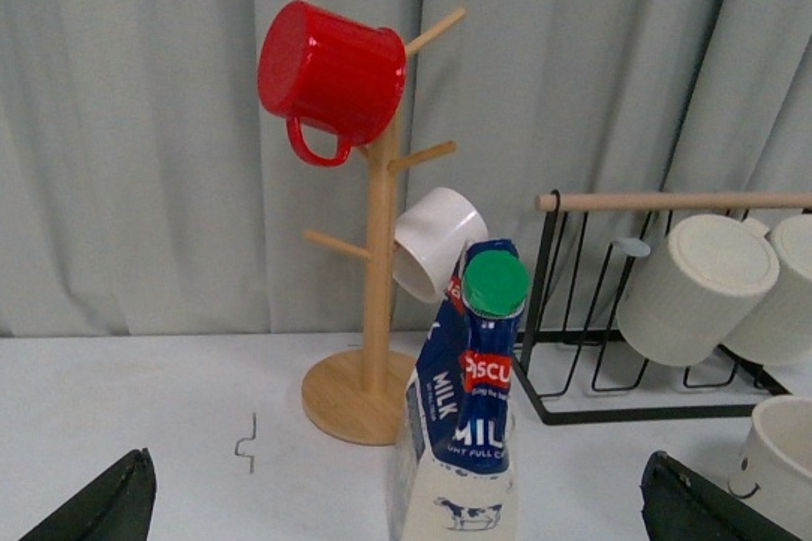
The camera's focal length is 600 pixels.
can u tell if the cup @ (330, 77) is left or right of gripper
For the cup @ (330, 77), it's left.

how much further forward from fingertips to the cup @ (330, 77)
28.8 cm forward.

